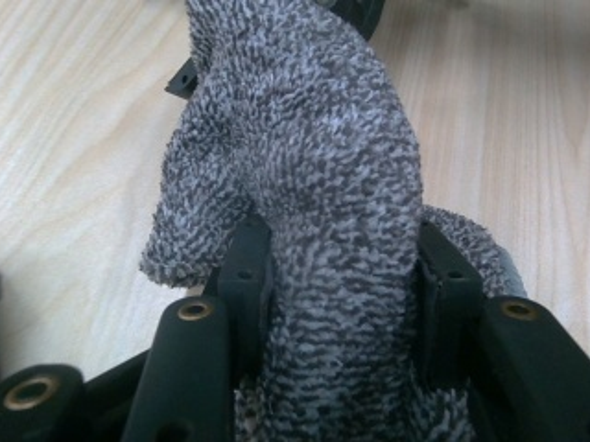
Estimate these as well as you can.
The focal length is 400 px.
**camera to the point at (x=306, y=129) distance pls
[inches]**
3

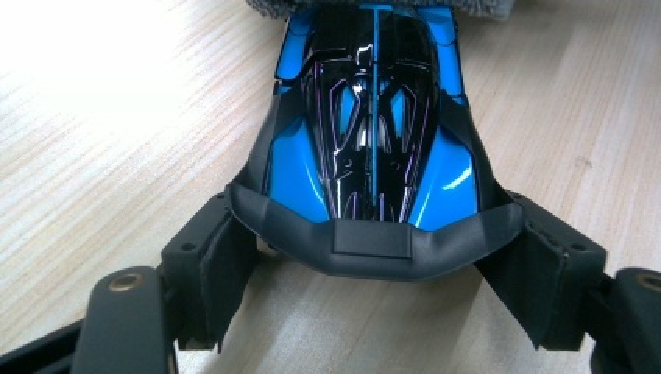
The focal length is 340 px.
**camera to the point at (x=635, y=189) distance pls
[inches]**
5

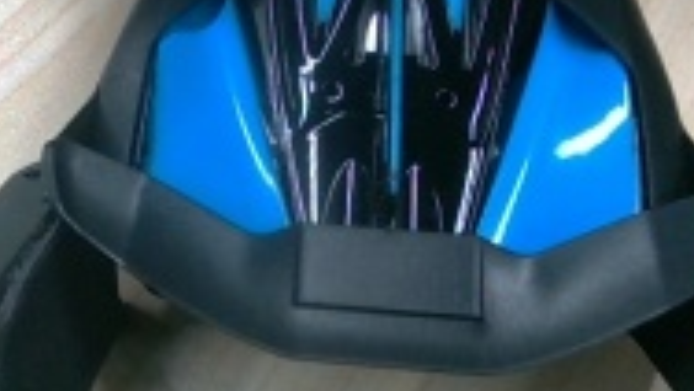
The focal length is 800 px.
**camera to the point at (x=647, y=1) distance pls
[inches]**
5

